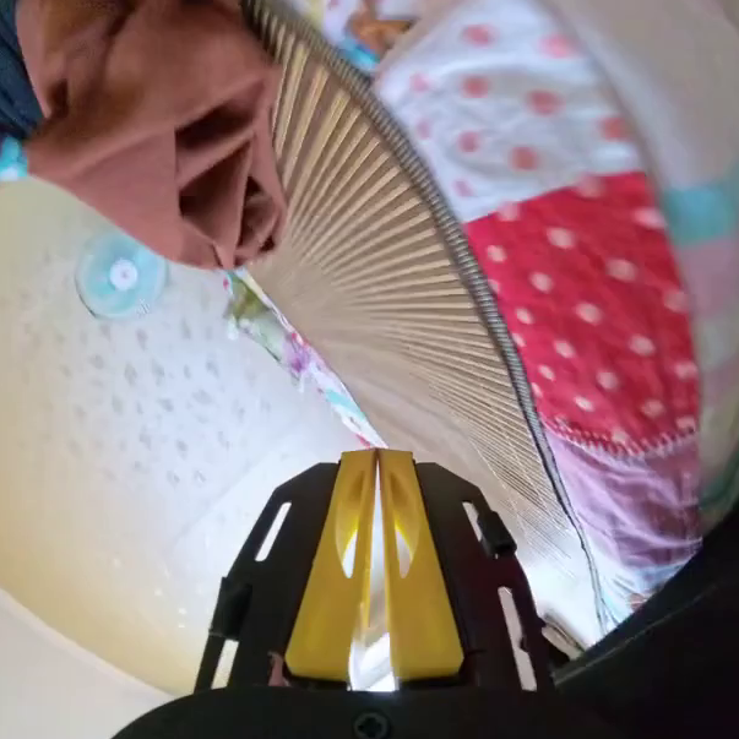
I'd like the distance from the camera to point [523, 221]. Use cm. Digits only.
=> 10
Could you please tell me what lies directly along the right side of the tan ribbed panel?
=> Patchwork fabric, including a red piece with white dots, lies along its right side.
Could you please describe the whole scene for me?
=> A gripper with two yellow fingers and black side pieces points into a brightly lit space. A crumpled reddish-brown cloth is at the upper left, a tan ribbed panel runs through the middle, and colourful patchwork fabric fills the right side. On the left is a pale surface with a faint pattern and a light teal round object with a white centre.
Check which of point [140, 498] and point [566, 240] is farther from the camera.
=> point [140, 498]
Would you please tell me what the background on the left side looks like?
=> It is a pale cream and white surface with a faint pattern of small grey marks.
Which has the lower depth value, the small round disc at [120, 277] or point [466, 232]?
=> point [466, 232]
